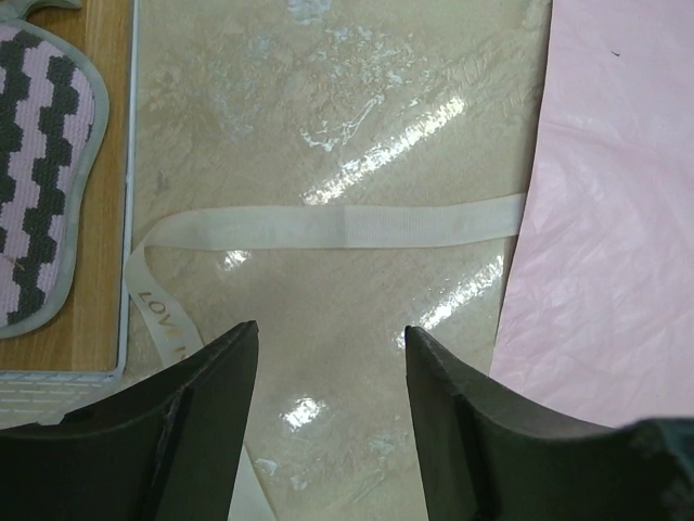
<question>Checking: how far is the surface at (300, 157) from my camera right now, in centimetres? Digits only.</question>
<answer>24.8</answer>
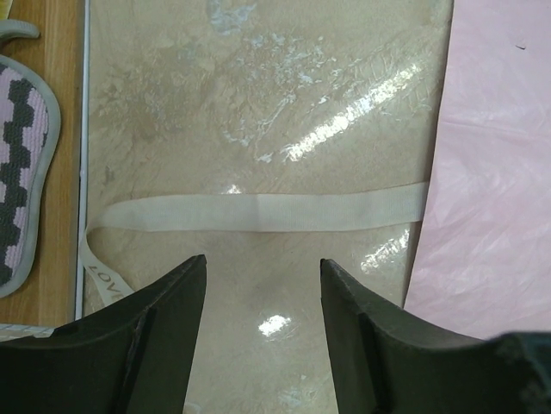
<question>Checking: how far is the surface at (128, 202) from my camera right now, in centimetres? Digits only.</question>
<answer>22.3</answer>
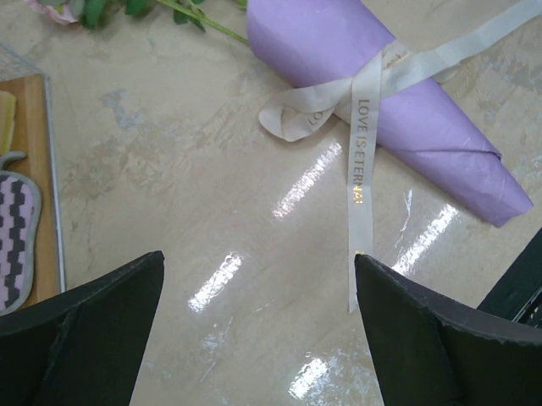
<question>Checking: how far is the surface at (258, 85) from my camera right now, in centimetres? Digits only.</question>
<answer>37.8</answer>
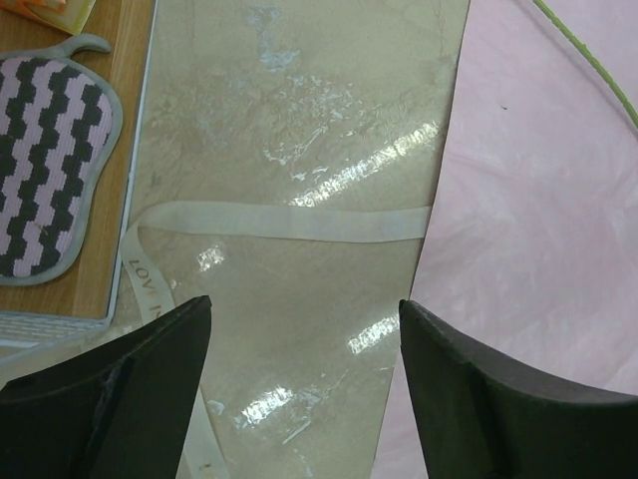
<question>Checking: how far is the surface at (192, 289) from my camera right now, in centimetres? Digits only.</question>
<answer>29.0</answer>
